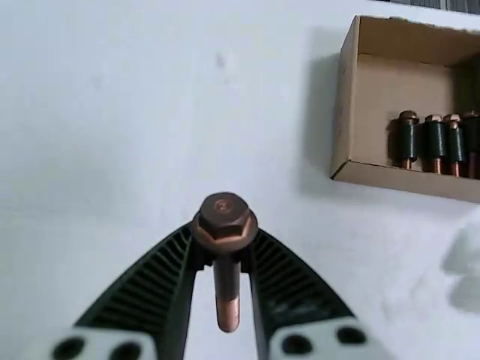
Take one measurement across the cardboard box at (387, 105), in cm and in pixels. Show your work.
True span ≈ 13.3 cm
Edges: (337, 101), (461, 112)
Span in pixels = √((461 - 337)² + (112 - 101)²) = 124 px
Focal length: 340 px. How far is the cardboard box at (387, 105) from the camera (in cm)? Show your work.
Distance = focal length · true span / span in pixels = 340 · 13.3 / 124 = 36.5 cm
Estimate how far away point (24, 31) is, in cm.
38.7
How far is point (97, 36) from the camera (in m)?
0.38
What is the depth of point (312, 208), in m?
0.32
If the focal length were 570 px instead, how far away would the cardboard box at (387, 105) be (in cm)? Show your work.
Distance = focal length · true span / span in pixels = 570 · 13.3 / 124 = 61.1 cm
